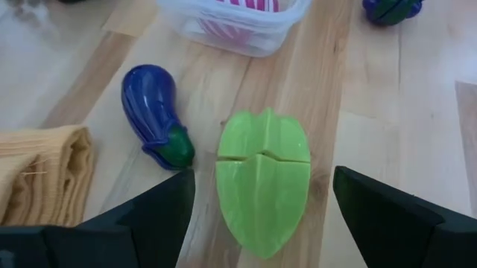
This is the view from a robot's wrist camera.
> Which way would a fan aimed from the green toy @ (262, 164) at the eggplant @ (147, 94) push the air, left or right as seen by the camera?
left
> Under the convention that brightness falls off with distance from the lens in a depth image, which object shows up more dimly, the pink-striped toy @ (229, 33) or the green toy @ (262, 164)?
the pink-striped toy
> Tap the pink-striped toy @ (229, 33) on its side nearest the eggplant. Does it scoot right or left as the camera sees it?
right
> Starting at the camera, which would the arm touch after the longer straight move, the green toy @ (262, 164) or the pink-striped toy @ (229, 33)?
the pink-striped toy
